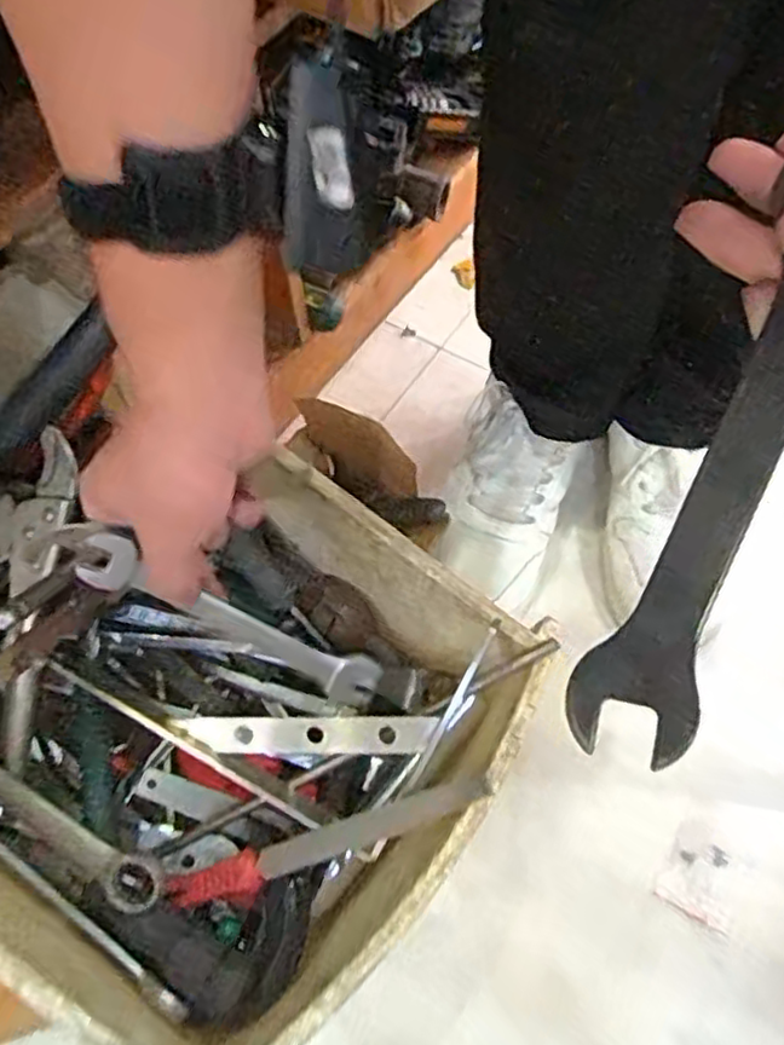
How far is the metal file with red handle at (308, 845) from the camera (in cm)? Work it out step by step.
Edge pixels: (172, 903), (486, 783)
True span ≈ 18.7 cm
Span in pixels = √((486 - 172)² + (903 - 783)²) = 336 px
Focal length ≈ 790 px
Depth = focal length × true span / span in pixels = 790 × 18.7 / 336 = 44.0 cm
